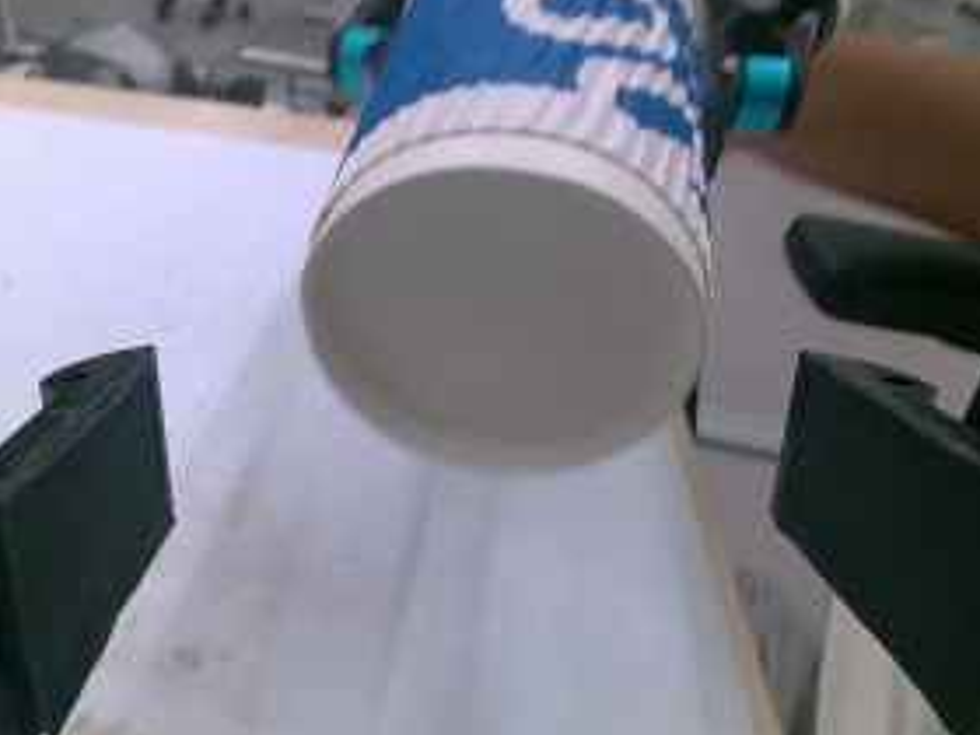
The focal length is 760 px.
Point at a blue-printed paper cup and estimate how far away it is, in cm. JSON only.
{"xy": [509, 278], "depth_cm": 9.6}
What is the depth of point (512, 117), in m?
0.091
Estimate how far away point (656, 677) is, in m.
0.226
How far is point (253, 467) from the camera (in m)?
0.275
